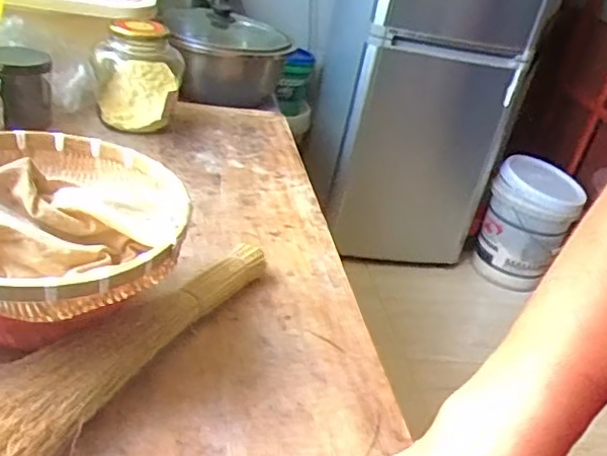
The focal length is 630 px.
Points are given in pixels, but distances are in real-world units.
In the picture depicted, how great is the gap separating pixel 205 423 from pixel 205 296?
127 millimetres

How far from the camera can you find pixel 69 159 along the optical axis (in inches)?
22.72

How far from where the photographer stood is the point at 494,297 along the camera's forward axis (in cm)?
238.1

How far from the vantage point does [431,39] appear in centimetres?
199.4

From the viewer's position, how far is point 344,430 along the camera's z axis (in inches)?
19.16

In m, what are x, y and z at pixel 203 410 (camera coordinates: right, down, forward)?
(-0.076, 0.139, 0.479)

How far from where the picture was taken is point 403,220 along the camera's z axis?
2.23 metres

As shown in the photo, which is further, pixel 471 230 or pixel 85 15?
pixel 471 230

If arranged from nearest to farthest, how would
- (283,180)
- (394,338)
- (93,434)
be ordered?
(93,434)
(283,180)
(394,338)

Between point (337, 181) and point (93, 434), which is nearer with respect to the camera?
point (93, 434)

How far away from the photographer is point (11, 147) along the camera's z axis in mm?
554

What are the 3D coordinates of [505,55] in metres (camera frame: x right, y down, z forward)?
(0.652, -0.557, 2.032)

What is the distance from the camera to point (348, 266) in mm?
2248

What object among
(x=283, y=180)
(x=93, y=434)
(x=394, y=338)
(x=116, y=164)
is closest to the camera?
(x=93, y=434)

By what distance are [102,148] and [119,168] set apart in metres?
0.02

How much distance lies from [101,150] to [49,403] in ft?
0.82

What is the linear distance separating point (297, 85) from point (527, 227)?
1.00 metres

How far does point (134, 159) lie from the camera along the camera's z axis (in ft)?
1.87

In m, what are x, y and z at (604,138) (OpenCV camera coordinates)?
(1.086, -0.323, 2.269)

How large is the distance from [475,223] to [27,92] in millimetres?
1796

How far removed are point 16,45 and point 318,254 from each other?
538 millimetres

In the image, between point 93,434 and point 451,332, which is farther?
point 451,332

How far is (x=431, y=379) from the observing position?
6.024 ft
